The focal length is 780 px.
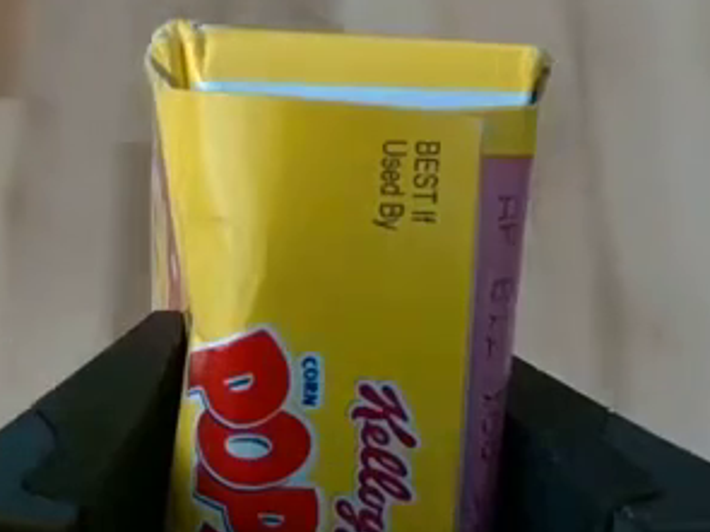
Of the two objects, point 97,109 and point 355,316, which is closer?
point 355,316

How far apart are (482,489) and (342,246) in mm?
26

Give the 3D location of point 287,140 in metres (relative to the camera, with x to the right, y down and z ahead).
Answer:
(-0.006, -0.010, 0.064)

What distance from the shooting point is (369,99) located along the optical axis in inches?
2.55

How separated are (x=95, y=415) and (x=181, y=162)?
2.5 cm

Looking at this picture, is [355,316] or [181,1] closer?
[355,316]

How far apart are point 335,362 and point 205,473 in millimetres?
15

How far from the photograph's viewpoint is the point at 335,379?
0.07 metres

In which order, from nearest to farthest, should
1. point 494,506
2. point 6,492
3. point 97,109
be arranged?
point 6,492
point 494,506
point 97,109

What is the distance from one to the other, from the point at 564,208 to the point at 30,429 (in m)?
0.26

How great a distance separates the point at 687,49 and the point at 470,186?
291 mm

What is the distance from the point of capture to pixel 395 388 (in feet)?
0.22

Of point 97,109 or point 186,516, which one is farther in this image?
point 97,109

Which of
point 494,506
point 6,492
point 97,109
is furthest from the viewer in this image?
point 97,109

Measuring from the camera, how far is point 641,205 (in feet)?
1.01

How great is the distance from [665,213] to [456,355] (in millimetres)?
262

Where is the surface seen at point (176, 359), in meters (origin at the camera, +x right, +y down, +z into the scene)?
(-0.021, 0.011, 0.091)

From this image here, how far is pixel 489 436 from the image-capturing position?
0.237 ft

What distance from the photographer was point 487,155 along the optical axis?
0.07 meters

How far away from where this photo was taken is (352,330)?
6.6cm

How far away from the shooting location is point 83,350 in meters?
0.28

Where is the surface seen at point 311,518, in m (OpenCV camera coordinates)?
(-0.004, 0.022, 0.069)

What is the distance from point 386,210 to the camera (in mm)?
65
